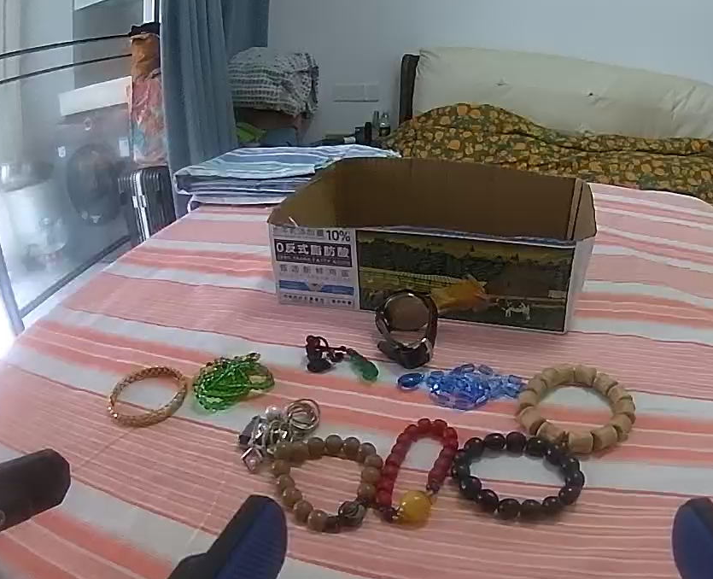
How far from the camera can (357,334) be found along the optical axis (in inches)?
17.61

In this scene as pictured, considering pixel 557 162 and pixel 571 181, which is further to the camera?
pixel 557 162

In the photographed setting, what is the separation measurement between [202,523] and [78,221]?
279.2cm

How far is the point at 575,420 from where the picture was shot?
12.83 inches

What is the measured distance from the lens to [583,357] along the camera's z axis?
39.1 cm

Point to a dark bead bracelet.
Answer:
(517, 476)

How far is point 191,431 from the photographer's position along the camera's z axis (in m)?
0.345

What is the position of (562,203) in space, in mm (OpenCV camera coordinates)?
(230, -102, 561)

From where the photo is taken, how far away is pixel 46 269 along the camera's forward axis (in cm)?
276.2

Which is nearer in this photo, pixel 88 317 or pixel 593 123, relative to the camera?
pixel 88 317

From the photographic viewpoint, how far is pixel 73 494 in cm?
29.0

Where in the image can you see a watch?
(406, 323)

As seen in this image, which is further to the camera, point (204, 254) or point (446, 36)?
point (446, 36)

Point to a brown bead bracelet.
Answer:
(324, 473)

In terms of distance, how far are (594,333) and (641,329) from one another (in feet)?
0.158

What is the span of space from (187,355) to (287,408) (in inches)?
5.10

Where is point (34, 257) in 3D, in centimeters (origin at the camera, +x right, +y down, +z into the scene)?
(-199.3, -24.9, 277.6)

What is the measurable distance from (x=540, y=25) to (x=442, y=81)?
0.571 m

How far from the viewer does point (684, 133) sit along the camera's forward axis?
6.886 ft

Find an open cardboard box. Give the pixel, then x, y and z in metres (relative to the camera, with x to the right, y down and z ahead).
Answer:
[435, 242], at (0.063, -0.039, 0.427)

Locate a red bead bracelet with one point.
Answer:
[414, 469]

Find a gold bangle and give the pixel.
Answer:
(148,394)

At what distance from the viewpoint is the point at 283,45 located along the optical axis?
106.83 inches
